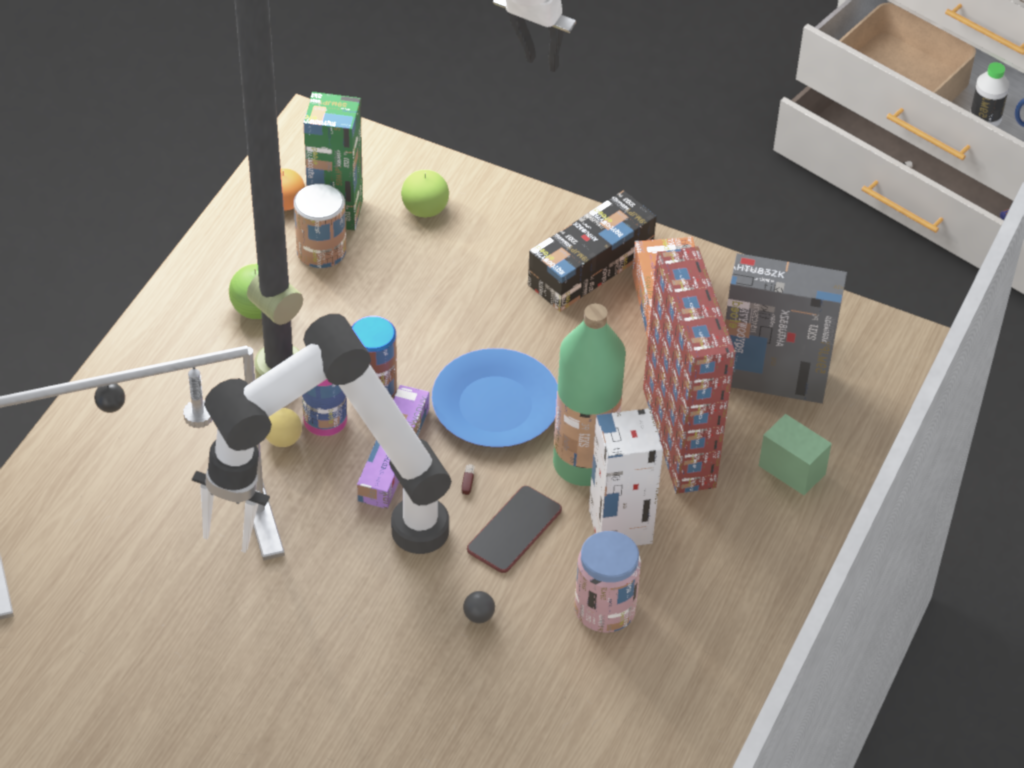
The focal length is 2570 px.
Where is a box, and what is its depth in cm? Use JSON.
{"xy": [335, 149], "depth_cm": 373.4}
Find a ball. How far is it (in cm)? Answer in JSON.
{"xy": [110, 398], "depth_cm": 321.8}
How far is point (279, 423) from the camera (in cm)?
354.5
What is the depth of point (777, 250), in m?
4.75
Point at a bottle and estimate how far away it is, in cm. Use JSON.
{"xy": [586, 392], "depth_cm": 340.2}
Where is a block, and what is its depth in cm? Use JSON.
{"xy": [794, 454], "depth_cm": 351.2}
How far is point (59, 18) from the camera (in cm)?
511.0
